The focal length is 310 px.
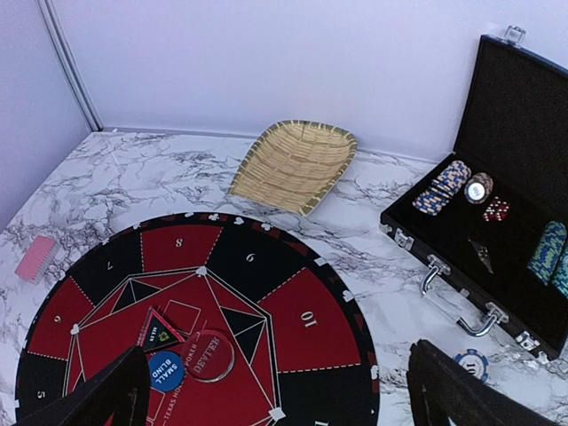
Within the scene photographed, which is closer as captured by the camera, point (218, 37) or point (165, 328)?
point (165, 328)

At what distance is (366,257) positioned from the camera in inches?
14.93

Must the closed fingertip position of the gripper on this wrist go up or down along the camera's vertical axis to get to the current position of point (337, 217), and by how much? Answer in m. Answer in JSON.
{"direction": "up", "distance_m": 0.041}

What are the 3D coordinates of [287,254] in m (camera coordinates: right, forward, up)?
(0.015, 0.394, -0.056)

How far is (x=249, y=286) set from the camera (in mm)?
367

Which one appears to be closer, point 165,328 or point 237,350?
point 237,350

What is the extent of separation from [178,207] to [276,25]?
336 millimetres

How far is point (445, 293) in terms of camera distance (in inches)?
12.82

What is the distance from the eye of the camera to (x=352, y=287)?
1.159ft

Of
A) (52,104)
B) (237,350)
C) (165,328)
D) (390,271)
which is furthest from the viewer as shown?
(52,104)

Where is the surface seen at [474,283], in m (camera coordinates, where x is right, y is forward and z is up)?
(0.229, 0.297, -0.084)

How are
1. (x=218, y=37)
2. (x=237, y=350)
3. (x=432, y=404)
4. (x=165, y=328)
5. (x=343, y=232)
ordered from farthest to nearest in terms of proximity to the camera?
(x=218, y=37) → (x=343, y=232) → (x=165, y=328) → (x=237, y=350) → (x=432, y=404)

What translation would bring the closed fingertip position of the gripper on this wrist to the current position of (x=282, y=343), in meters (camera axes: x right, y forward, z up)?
(0.005, 0.220, -0.094)

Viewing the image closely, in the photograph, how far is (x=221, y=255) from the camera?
404mm

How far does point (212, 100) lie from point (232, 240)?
321mm

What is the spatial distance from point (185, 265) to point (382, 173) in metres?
0.34

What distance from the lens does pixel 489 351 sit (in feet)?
0.88

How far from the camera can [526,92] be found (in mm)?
293

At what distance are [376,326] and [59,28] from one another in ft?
2.98

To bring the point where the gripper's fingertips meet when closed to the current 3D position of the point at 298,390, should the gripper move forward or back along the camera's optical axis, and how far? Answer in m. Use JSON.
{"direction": "forward", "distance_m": 0.182}

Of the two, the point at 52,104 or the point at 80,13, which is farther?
the point at 52,104

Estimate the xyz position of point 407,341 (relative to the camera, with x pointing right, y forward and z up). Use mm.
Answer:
(145, 297, -144)

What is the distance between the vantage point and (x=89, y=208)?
507mm

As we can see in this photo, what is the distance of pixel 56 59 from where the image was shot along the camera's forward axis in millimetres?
583

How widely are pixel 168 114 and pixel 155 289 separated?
17.19 inches

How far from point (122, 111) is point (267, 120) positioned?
0.41 meters

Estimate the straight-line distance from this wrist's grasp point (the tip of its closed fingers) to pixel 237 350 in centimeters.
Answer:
24.6
